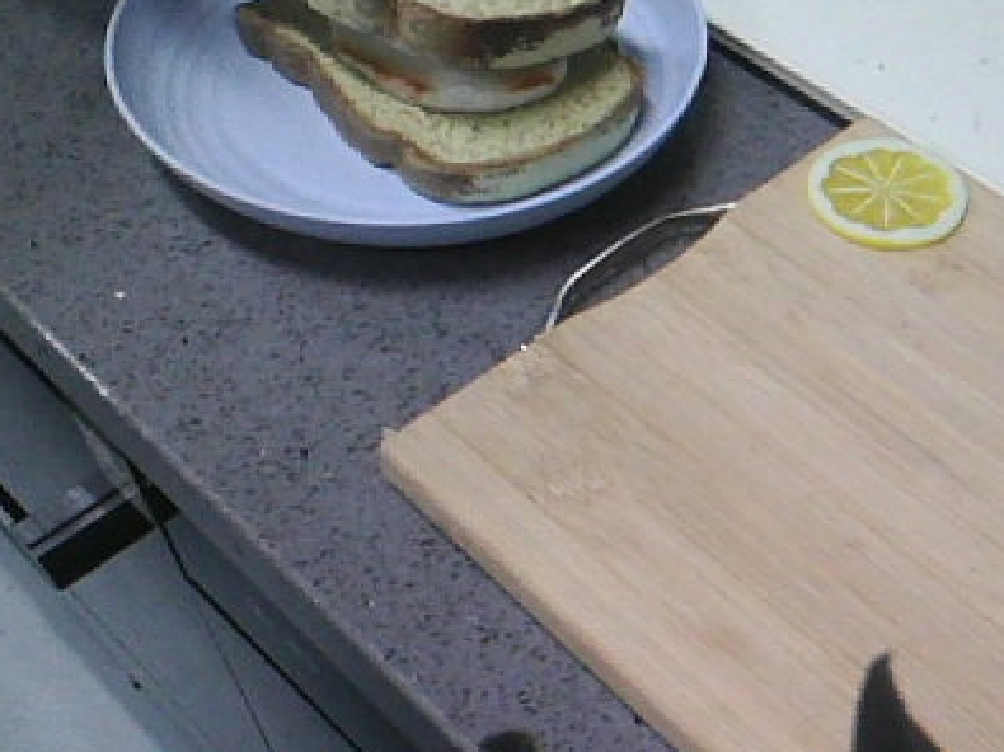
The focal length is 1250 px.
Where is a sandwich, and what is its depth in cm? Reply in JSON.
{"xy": [446, 21], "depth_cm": 42.4}
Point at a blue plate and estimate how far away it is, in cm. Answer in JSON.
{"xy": [209, 107], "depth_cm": 48.6}
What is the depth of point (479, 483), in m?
0.37
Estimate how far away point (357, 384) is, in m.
0.41
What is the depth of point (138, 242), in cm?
44.8
